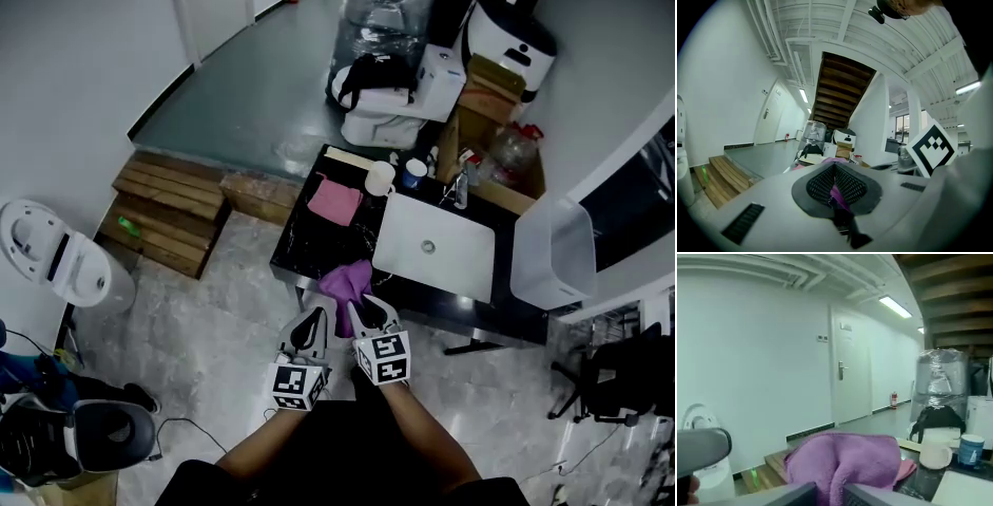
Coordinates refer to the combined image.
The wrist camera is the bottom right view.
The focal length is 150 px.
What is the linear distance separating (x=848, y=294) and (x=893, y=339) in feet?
6.121

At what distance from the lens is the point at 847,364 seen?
9.272 ft

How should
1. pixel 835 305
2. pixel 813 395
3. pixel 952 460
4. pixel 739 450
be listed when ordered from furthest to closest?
pixel 835 305 → pixel 813 395 → pixel 739 450 → pixel 952 460

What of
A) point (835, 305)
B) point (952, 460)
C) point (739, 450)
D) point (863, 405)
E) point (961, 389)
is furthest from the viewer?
point (863, 405)

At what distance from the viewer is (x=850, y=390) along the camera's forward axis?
2858 mm

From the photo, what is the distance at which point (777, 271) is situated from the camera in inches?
72.92

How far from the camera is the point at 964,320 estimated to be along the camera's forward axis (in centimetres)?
169.1

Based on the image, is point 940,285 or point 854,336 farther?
point 854,336

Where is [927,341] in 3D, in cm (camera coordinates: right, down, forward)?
(141.9, -64.4, 223.2)

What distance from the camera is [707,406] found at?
4.425 feet

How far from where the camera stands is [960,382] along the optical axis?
1190 millimetres

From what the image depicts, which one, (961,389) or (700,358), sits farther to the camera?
(700,358)

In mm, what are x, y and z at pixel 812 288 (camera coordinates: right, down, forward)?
(-348, -1483, 2358)

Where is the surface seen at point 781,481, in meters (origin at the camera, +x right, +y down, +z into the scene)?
(-0.553, 1.020, 1.313)

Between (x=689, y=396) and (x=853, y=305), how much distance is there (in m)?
3.004

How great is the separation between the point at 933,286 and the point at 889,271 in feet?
2.904

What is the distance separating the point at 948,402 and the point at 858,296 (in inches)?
97.78

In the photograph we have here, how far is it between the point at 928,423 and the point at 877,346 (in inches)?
107.64

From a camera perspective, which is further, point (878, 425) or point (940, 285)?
point (878, 425)

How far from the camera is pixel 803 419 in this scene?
2.179 m

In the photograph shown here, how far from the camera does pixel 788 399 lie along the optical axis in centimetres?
204.0

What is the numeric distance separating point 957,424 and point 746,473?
87.06 inches

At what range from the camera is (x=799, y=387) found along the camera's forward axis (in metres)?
2.156
